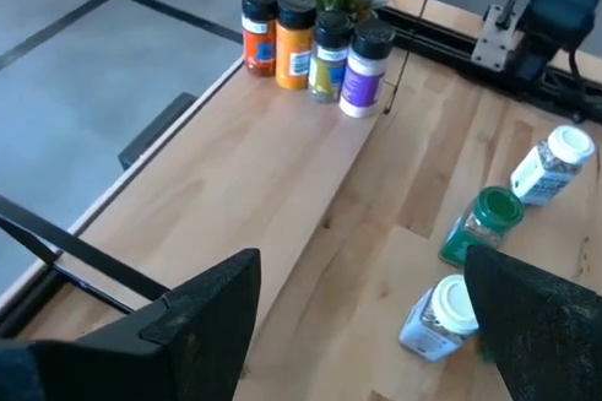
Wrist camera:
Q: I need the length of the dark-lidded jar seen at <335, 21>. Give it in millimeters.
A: Maybe 107 millimeters.
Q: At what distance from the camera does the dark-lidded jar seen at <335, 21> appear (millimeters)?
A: Depth: 435 millimeters.
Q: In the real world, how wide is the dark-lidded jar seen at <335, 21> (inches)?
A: Probably around 1.6 inches.
